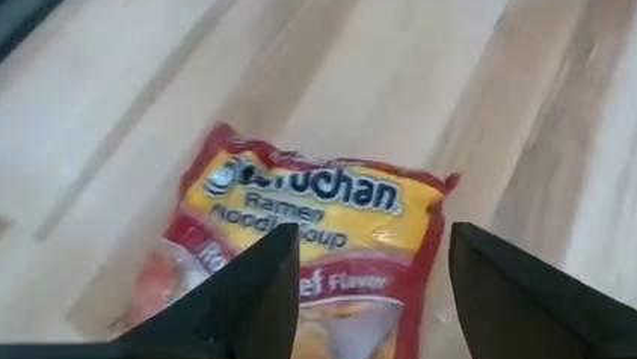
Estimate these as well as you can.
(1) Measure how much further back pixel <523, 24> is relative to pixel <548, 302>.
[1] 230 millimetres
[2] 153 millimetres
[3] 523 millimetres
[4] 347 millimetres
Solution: 1
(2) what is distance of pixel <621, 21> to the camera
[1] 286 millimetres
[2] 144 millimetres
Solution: 1
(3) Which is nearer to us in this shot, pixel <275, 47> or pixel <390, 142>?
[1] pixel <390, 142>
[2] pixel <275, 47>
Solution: 1
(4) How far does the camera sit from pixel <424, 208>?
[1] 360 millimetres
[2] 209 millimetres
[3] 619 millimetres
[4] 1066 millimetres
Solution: 2
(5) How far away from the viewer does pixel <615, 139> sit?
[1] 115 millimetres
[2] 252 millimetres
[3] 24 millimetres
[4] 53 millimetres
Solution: 2
